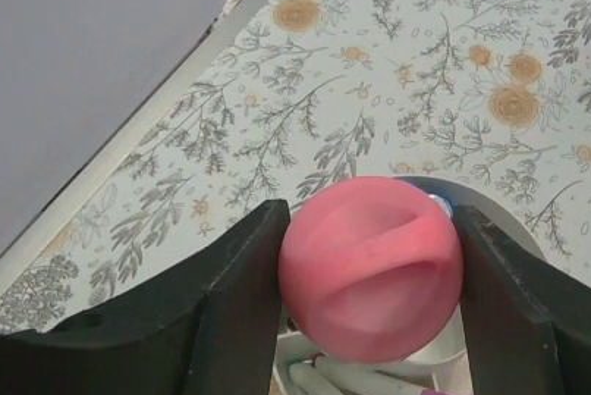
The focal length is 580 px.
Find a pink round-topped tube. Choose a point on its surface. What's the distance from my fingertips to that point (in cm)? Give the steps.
Where the fingertips would meet: at (370, 216), depth: about 14.9 cm
Pink round-topped tube: at (373, 251), depth: about 12.0 cm
Forward = object depth - fingertip depth = 12.0 - 14.9 = -2.9 cm
Right of the fingertips: about 0.1 cm
Down from the fingertips: about 0.4 cm
Straight-line distance = sqrt(forward^2 + right^2 + down^2) = sqrt((-2.9)^2 + 0.1^2 + 0.4^2) = 2.9 cm
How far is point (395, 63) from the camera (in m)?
0.479
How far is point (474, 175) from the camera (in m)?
0.429
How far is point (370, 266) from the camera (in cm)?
12.0
